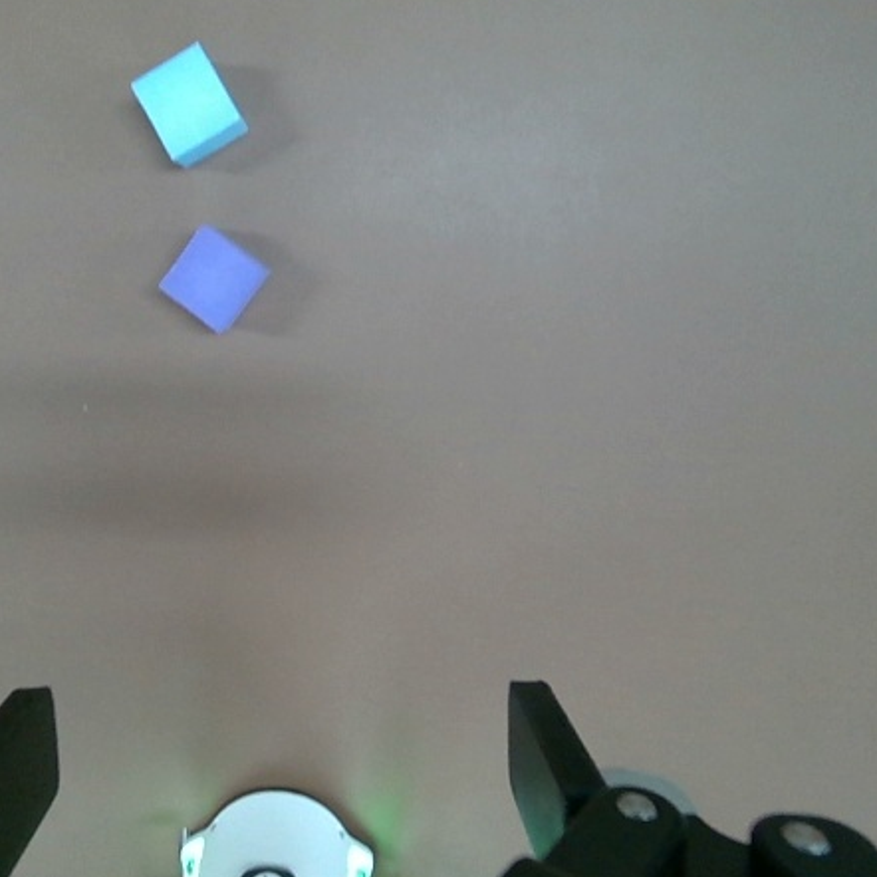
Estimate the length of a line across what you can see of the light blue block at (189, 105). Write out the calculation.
Real span: about 5.8 cm
Edge pixels: (154, 126), (223, 86)
Span in the image = sqrt((223 - 154)^2 + (126 - 86)^2) = 80 px
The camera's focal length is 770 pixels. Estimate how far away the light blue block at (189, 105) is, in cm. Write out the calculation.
Distance from the camera = focal length * real span / span in the image = 770 * 5.8 / 80 = 55.8 cm
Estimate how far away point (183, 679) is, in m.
0.721
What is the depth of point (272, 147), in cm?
62.0
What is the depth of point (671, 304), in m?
0.640
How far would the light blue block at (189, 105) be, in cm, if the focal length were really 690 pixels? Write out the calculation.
Distance from the camera = focal length * real span / span in the image = 690 * 5.8 / 80 = 50.0 cm
